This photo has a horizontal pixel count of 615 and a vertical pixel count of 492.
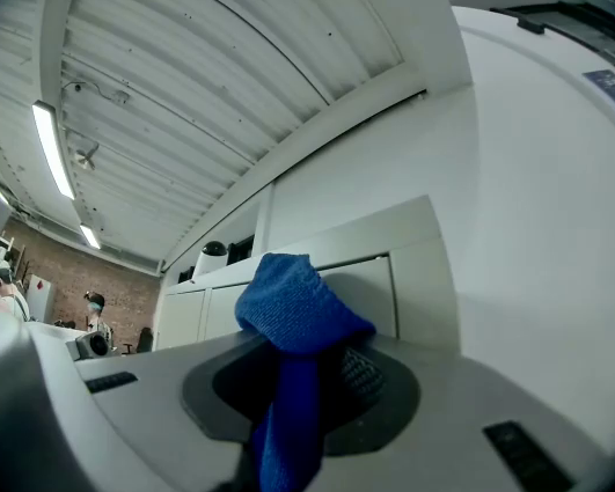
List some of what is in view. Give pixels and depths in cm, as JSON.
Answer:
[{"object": "blue cloth", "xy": [300, 310], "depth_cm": 8.2}]

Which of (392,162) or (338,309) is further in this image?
(392,162)

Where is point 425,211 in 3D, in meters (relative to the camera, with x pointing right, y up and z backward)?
(0.070, 0.020, -0.092)

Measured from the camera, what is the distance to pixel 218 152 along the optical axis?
1.184 meters

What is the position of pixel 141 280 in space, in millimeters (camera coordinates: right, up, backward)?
(-4416, -959, -3566)

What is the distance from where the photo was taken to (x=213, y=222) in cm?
176.6

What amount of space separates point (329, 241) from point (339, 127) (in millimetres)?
989

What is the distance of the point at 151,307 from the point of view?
3.609 metres

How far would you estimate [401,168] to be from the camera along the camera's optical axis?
602 millimetres

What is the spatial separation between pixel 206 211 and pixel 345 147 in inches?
69.98

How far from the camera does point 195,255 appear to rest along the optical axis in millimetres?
2581

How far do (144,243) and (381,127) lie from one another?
437.1 centimetres

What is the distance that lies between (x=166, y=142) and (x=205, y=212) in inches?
39.66

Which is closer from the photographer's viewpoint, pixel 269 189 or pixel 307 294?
pixel 307 294

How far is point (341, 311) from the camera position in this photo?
0.280ft

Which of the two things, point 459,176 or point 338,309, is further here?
point 459,176

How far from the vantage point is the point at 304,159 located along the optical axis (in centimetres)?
110.1

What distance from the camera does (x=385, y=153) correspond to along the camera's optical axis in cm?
67.7
